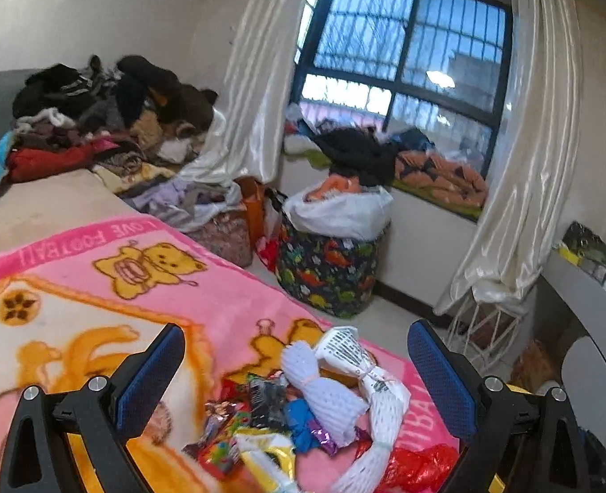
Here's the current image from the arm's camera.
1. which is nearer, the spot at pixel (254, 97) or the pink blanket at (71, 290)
the pink blanket at (71, 290)
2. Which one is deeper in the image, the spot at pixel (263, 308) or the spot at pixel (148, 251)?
the spot at pixel (148, 251)
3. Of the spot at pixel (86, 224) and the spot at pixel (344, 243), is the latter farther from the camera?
yes
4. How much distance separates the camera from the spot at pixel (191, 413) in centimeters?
23.3 centimeters
